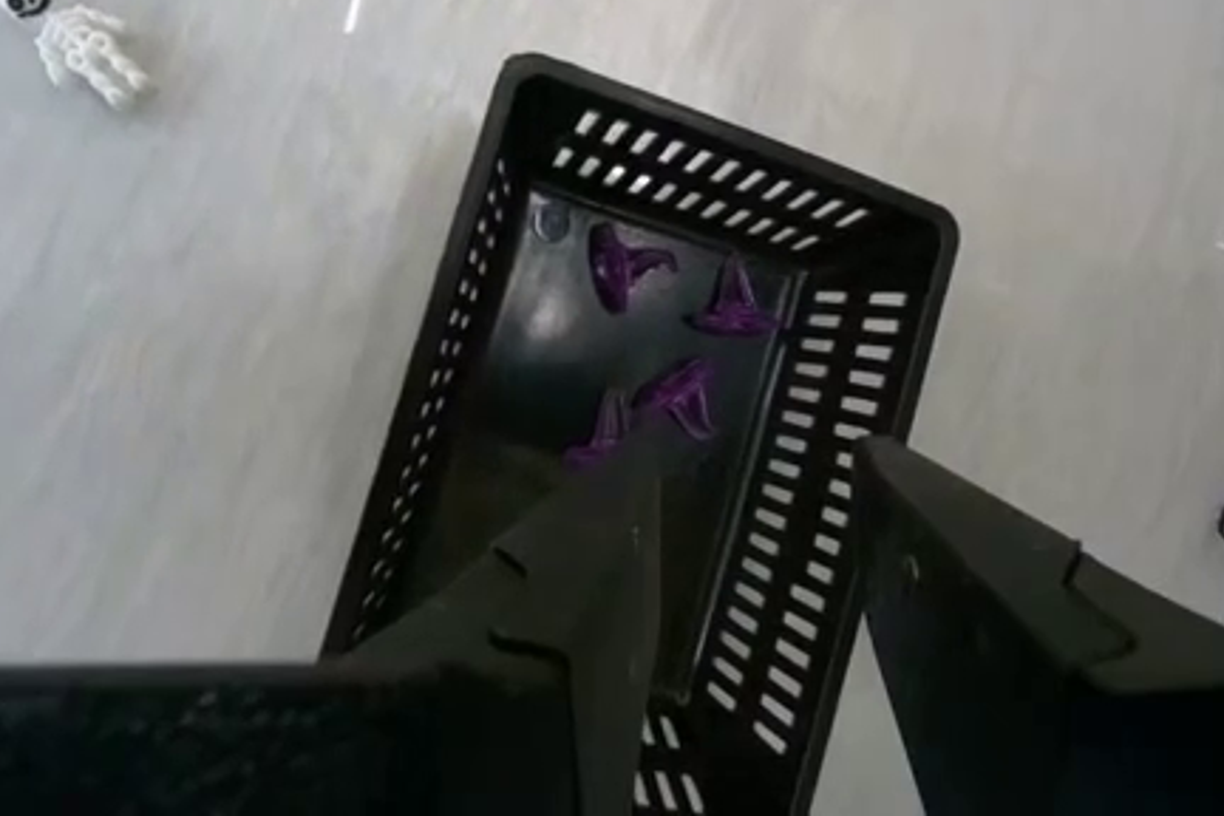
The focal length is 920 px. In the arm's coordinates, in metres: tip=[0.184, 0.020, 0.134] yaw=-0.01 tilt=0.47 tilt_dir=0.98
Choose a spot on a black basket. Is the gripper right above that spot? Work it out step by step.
Black basket: pixel (596, 154)
Where the gripper would land: (580, 406)
Offset right in the image ≈ -0.001 m
Offset up in the image ≈ 0.061 m
Image right, in the arm's axes = (cos(yaw), sin(yaw)) = (cos(-0.01), sin(-0.01)) = (1.000, -0.010)
Image up, in the arm's axes = (-sin(yaw), cos(yaw)) = (0.010, 1.000)
Move = offset right × image right + offset up × image up = -0.001 × (1.000, -0.010) + 0.061 × (0.010, 1.000) = (0.000, 0.061) m
New position = tip + move = (0.184, 0.020) + (0.000, 0.061) = (0.184, 0.081) m
Length of the move = √(0.000² + 0.061²) = 0.061 m
Lined up (within 0.02 m)? 0.061 ≥ 0.02, so no
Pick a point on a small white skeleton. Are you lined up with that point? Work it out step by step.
Small white skeleton: pixel (80, 49)
Where the gripper would land: (580, 406)
Offset right in the image ≈ -0.116 m
Offset up in the image ≈ 0.083 m
Image right, in the arm's axes = (cos(yaw), sin(yaw)) = (cos(-0.01), sin(-0.01)) = (1.000, -0.010)
Image up, in the arm's axes = (-sin(yaw), cos(yaw)) = (0.010, 1.000)
Move = offset right × image right + offset up × image up = -0.116 × (1.000, -0.010) + 0.083 × (0.010, 1.000) = (-0.115, 0.084) m
New position = tip + move = (0.184, 0.020) + (-0.115, 0.084) = (0.069, 0.104) m
Length of the move = √((-0.115)² + 0.084²) = 0.142 m
Lined up (within 0.02 m)? 0.142 ≥ 0.02, so no
